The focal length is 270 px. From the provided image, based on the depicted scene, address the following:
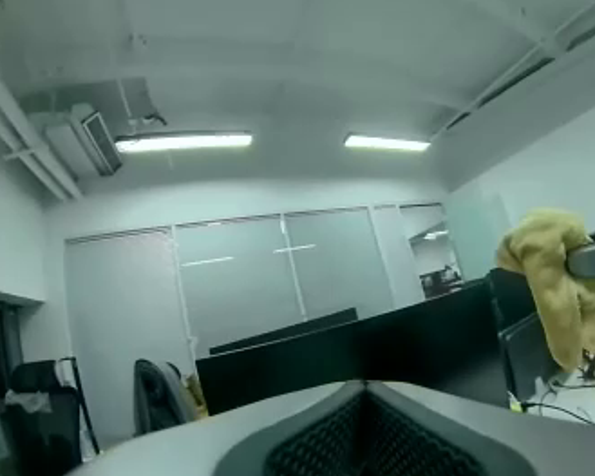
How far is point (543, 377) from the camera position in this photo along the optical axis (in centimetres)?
64.2

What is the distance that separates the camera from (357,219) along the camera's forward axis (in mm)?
3440

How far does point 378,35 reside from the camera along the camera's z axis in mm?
2316

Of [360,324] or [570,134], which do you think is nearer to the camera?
[360,324]

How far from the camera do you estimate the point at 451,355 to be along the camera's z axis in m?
0.468

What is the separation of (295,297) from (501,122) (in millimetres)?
3659

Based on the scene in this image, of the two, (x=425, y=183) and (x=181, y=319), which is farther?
(x=425, y=183)

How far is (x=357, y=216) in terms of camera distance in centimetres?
345.5

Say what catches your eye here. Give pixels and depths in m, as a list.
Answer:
- cloth [565,281]: 0.154 m

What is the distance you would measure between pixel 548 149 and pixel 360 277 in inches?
114.55

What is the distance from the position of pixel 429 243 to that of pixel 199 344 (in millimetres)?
3217

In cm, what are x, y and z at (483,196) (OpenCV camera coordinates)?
(269.4, -65.1, 337.9)

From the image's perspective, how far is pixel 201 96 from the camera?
287.4 cm

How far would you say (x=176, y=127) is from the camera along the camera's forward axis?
3.141 m

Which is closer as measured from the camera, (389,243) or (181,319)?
(181,319)

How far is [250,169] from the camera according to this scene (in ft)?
10.664

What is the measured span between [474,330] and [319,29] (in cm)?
279.2

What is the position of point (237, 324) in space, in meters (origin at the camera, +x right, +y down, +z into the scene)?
(-0.622, 0.872, 2.721)
